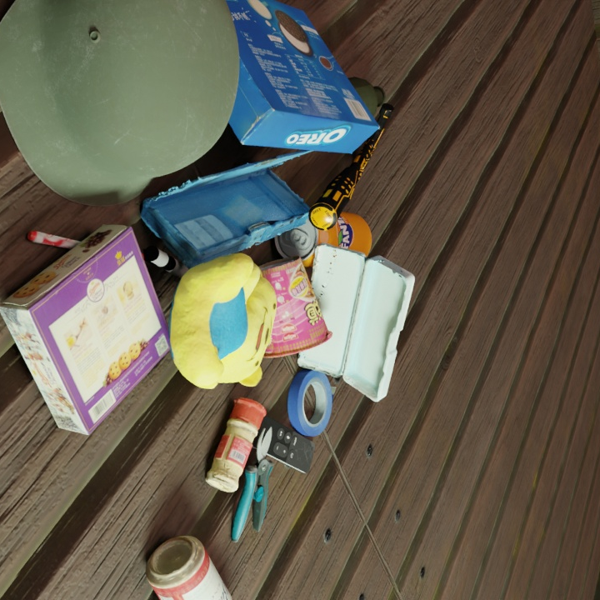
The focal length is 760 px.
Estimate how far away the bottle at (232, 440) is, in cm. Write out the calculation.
Edge pixels: (252, 399), (218, 490)
Real size across the view ~ 11.6 cm
Size in pixels = sqrt((252 - 218)**2 + (490 - 399)**2) = 97 px
Distance from the camera = focal length * real size / size in pixels = 760 * 11.6 / 97 = 90.9 cm
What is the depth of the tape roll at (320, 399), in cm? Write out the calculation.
Edge pixels: (310, 369), (310, 437)
Real size across the view ~ 9.6 cm
Size in pixels = 437 - 369 = 68 px
Distance from the camera = focal length * real size / size in pixels = 760 * 9.6 / 68 = 107.3 cm
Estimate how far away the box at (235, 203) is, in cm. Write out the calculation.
Edge pixels: (141, 205), (306, 153)
Real size across the view ~ 19.5 cm
Size in pixels = sqrt((306 - 141)**2 + (205 - 153)**2) = 173 px
Distance from the camera = focal length * real size / size in pixels = 760 * 19.5 / 173 = 85.7 cm
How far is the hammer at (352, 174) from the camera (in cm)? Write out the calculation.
Edge pixels: (394, 108), (312, 224)
Real size across the view ~ 19.5 cm
Size in pixels = sqrt((394 - 312)**2 + (224 - 108)**2) = 142 px
Distance from the camera = focal length * real size / size in pixels = 760 * 19.5 / 142 = 104.4 cm
